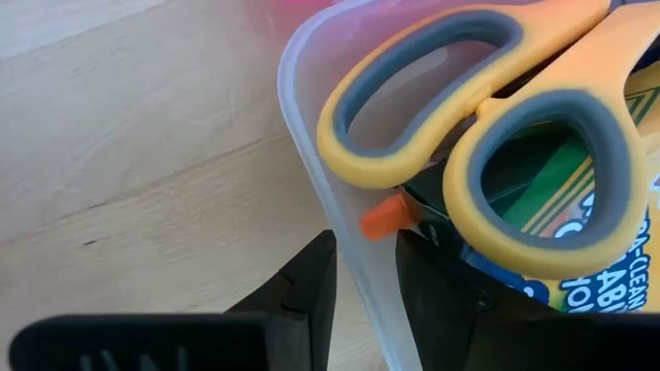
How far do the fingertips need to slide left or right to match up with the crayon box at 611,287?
Approximately 59 mm right.

